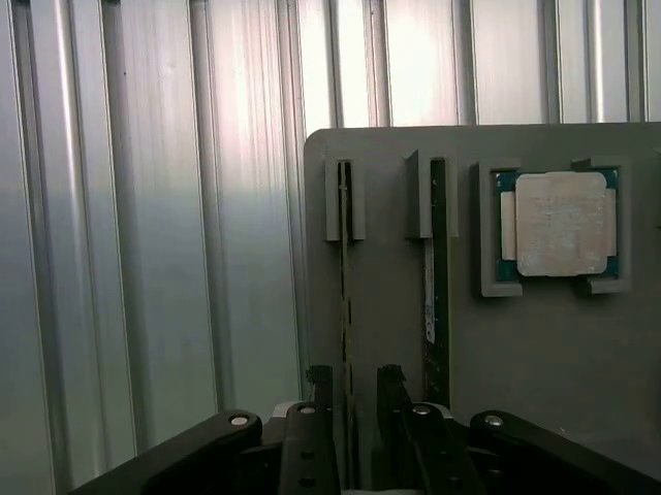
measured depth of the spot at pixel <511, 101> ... 184 mm
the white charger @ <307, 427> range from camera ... no white charger in this image
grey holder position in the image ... <537, 362>
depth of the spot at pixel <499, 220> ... 167 mm
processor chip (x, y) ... <559, 224>
